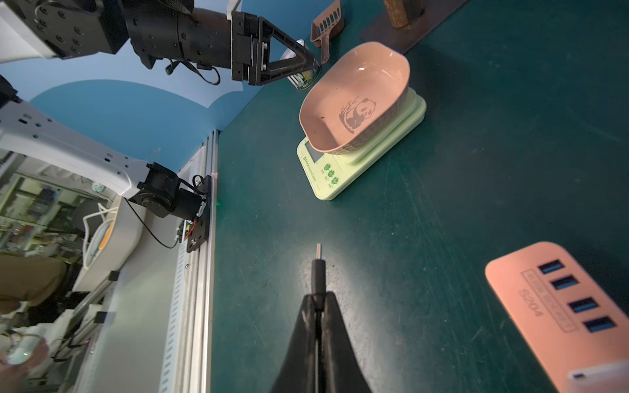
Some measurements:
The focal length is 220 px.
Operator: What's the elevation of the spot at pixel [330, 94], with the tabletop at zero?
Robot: Its height is 5.0 cm.
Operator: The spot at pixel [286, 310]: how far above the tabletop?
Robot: Its height is 0.0 cm.
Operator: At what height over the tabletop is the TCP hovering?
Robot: I'd estimate 15.9 cm.
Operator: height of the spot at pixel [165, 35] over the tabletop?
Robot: It's 24.6 cm up.
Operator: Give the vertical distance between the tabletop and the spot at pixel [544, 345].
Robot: It's 3.1 cm up.
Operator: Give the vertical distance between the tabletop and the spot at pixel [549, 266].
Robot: Its height is 3.2 cm.
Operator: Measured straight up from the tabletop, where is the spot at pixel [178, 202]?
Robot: It's 6.7 cm up.
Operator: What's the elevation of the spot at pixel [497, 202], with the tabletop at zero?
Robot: It's 0.0 cm up.
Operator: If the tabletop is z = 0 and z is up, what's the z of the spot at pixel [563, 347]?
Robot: It's 3.1 cm up.
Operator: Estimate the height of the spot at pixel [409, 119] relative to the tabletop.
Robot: It's 2.2 cm up.
